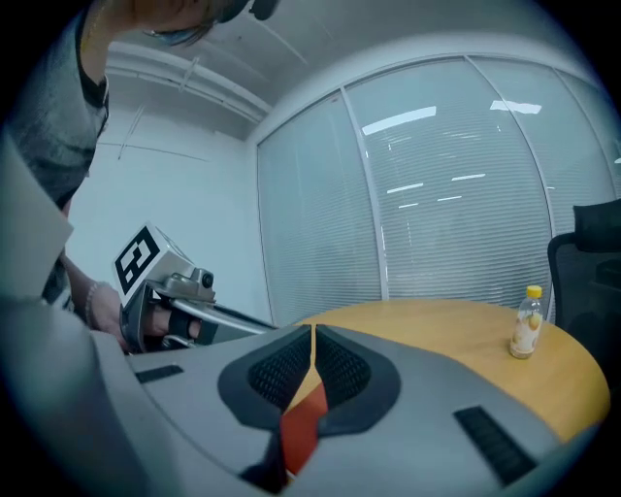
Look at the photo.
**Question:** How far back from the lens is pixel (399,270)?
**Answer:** about 29.8 inches

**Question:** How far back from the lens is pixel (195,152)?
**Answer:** about 39.8 inches

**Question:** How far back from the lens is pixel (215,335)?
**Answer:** about 4.1 inches

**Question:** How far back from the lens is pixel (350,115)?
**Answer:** about 31.8 inches

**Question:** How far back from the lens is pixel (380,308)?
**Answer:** about 26.1 inches

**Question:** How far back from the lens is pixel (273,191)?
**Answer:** about 48.5 inches

